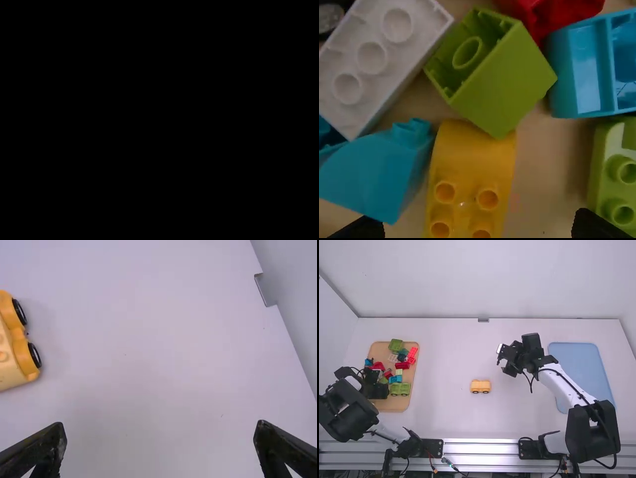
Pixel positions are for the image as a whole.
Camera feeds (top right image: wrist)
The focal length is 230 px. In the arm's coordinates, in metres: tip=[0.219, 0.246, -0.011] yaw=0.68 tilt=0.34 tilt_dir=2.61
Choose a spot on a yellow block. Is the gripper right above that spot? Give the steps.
Yellow block: at (468, 184)
Going straight down, the gripper lands at: (478, 222)
Offset right in the image ≈ -0.003 m
Offset up in the image ≈ 0.018 m
Image right, in the arm's axes = (cos(yaw), sin(yaw)) = (cos(0.68), sin(0.68)) = (0.778, 0.629)
Image up, in the arm's axes = (-sin(yaw), cos(yaw)) = (-0.629, 0.778)
Move = offset right * image right + offset up * image up = -0.003 * (0.778, 0.629) + 0.018 * (-0.629, 0.778) = (-0.014, 0.012) m
Goal = tip + move = (0.219, 0.246) + (-0.014, 0.012) = (0.205, 0.258) m
Distance to move = sqrt((-0.014)^2 + 0.012^2) = 0.018 m
Lined up (within 0.02 m)? 0.018 < 0.02, so yes
